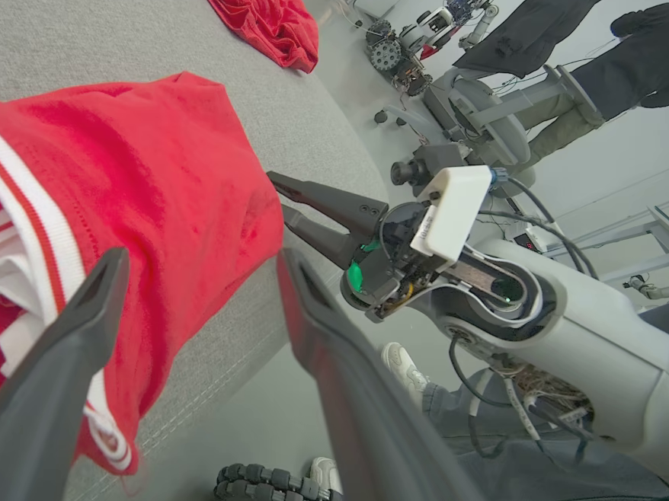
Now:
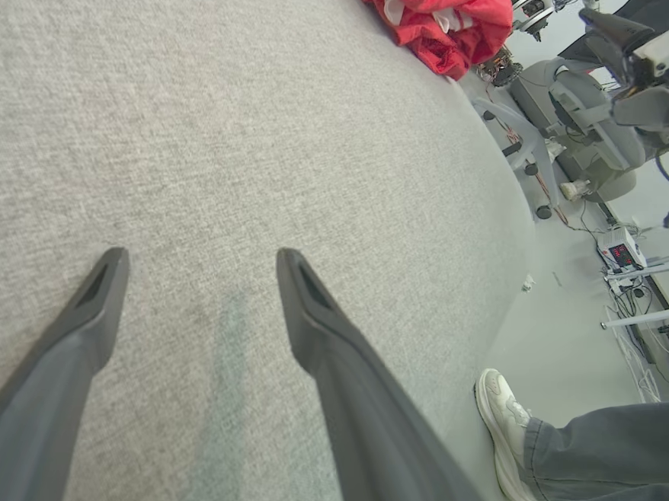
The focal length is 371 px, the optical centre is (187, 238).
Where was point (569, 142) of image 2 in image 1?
[471, 143]
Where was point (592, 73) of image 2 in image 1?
[483, 79]
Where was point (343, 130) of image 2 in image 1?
hidden
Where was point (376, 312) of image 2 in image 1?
hidden
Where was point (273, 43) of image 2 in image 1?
[76, 24]
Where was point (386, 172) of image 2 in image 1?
hidden
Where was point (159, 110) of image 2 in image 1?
out of view
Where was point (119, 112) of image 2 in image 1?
out of view
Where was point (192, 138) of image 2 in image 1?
out of view
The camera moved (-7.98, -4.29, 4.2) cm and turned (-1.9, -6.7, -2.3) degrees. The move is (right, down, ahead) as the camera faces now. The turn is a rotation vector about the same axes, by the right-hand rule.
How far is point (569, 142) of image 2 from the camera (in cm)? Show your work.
In image 1: (471, 143)
Lens distortion: too large to triangulate
Estimated depth ≈ 152.5 cm
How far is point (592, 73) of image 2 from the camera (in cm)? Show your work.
In image 1: (483, 79)
Lens distortion: too large to triangulate
Estimated depth ≈ 138.3 cm
